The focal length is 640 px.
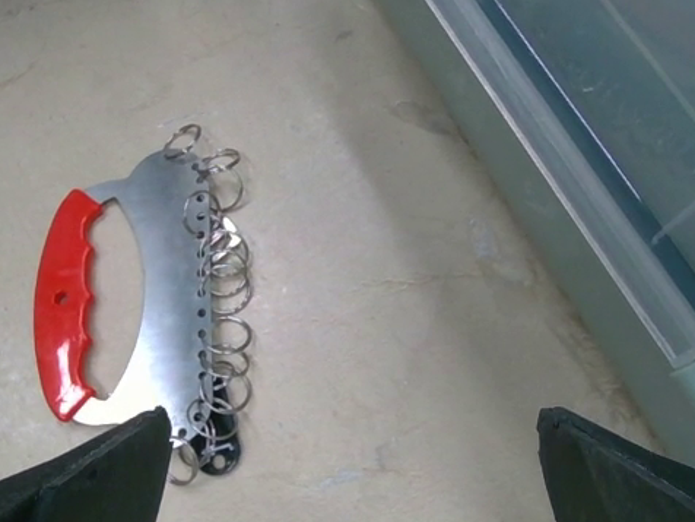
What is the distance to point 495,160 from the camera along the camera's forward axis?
29.9cm

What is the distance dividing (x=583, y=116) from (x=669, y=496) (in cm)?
14.3

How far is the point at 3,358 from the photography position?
1.010ft

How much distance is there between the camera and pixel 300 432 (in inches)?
11.39

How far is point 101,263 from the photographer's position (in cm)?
32.1

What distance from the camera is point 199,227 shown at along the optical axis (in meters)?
0.318

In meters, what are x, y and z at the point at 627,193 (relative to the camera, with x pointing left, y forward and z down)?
(-0.086, 0.194, -0.021)

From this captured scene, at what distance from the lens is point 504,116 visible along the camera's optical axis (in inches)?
8.45

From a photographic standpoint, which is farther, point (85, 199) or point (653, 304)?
point (85, 199)

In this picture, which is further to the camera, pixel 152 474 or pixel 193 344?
pixel 193 344

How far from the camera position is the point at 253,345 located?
0.304m

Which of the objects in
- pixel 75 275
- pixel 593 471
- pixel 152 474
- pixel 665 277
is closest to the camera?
pixel 593 471

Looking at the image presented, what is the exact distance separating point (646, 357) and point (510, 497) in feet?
0.338

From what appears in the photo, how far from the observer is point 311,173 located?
0.332 metres

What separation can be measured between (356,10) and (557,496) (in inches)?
11.91

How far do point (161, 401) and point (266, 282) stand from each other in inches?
2.92

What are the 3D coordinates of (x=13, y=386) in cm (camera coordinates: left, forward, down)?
(16.0, 30.3, 6.0)

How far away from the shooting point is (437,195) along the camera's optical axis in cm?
32.4

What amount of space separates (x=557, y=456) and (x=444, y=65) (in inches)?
8.43

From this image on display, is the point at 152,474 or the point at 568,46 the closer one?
the point at 152,474

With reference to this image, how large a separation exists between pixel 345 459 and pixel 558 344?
11.4cm

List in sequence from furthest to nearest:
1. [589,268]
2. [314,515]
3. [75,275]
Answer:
[75,275] > [314,515] > [589,268]

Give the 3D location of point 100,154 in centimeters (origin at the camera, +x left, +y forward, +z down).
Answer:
(13.1, 34.2, -5.6)
